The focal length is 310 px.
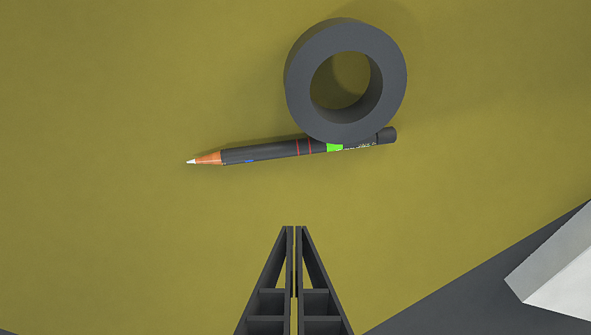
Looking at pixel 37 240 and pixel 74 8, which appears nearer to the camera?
pixel 74 8

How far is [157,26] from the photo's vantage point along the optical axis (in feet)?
0.439

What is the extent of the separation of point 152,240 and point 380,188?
0.473 feet

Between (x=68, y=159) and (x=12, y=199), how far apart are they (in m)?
0.044

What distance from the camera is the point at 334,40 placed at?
12.4 centimetres

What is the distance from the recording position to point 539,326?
0.288m

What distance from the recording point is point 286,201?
0.614 feet

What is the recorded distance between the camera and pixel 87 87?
0.474ft

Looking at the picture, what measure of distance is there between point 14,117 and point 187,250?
0.113 m

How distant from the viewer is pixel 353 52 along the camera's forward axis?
5.74 inches

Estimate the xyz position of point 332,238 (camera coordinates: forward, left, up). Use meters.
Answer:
(0.206, -0.025, -0.047)

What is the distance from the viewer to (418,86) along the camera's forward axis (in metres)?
0.157

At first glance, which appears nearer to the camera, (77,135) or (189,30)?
(189,30)

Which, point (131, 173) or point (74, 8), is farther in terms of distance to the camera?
point (131, 173)

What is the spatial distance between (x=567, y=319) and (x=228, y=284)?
308 millimetres

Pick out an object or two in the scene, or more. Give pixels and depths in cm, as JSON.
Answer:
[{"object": "pen", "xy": [289, 149], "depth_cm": 16.0}]

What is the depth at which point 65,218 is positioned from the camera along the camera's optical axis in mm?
181

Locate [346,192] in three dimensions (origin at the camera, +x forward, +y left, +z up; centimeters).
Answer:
(18.7, -3.0, -1.5)
